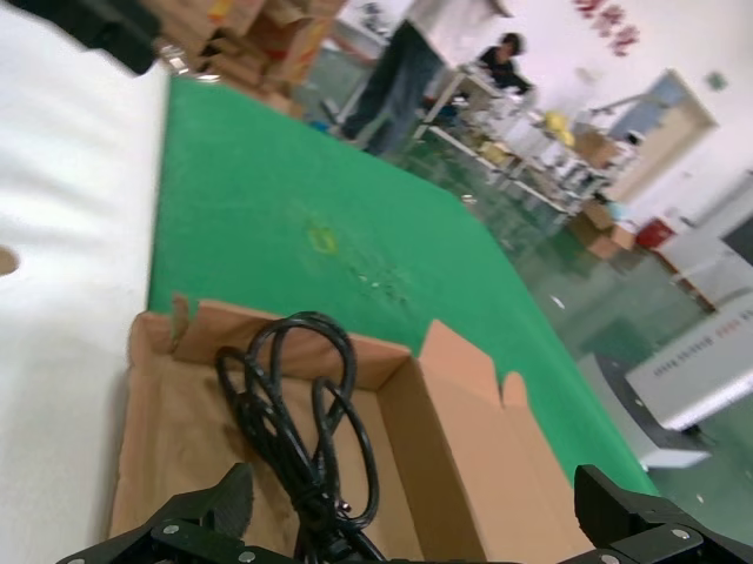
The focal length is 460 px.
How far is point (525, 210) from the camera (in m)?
4.653
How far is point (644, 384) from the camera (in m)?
2.129
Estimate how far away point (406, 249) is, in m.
0.628
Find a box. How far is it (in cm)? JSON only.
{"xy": [594, 228], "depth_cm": 506.1}
